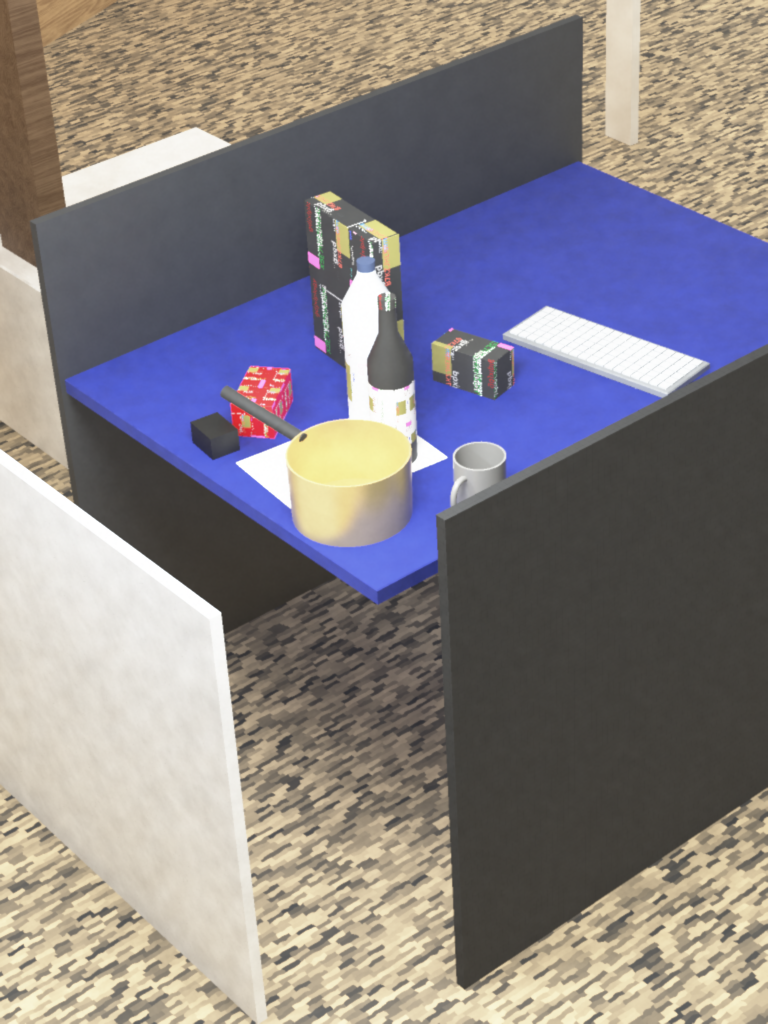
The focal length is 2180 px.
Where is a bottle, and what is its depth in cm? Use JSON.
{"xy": [392, 375], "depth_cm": 349.7}
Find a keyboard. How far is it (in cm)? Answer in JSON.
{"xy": [606, 352], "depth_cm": 384.4}
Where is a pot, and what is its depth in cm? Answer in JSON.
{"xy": [343, 465], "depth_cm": 355.6}
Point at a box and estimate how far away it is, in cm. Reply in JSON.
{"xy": [265, 394], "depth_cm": 369.0}
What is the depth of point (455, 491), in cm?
339.6
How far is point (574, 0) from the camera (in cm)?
723.0
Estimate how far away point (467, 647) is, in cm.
322.2
